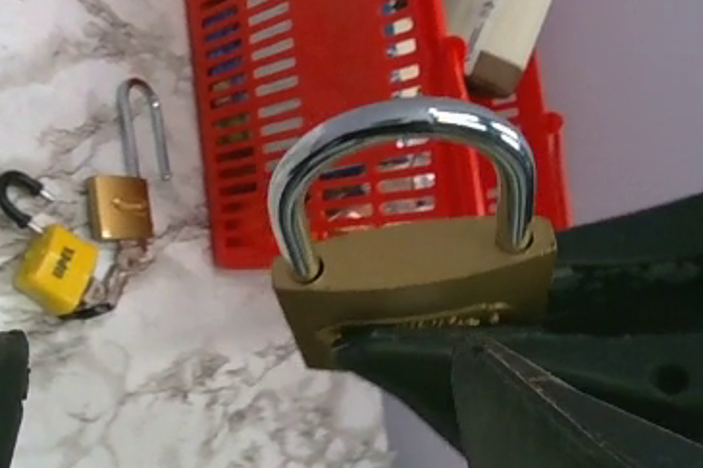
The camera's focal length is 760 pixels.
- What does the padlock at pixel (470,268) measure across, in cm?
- 5.4 centimetres
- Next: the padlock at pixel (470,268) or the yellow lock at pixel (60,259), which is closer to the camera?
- The padlock
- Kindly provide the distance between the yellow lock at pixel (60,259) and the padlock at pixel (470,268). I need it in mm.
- 341 millimetres
